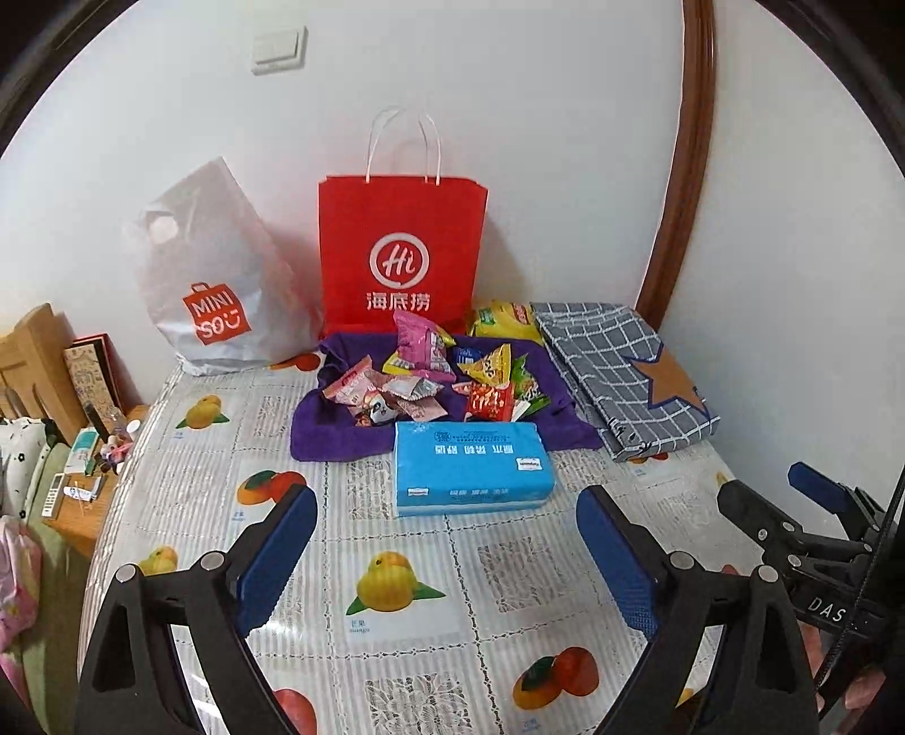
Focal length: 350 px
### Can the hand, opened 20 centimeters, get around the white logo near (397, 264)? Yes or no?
yes

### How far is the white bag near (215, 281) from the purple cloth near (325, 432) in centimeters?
about 25.9 centimeters

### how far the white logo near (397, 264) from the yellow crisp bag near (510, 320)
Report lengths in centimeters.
about 23.0 centimeters

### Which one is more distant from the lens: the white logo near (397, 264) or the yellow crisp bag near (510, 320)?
the yellow crisp bag

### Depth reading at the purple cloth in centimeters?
about 36.7 centimeters

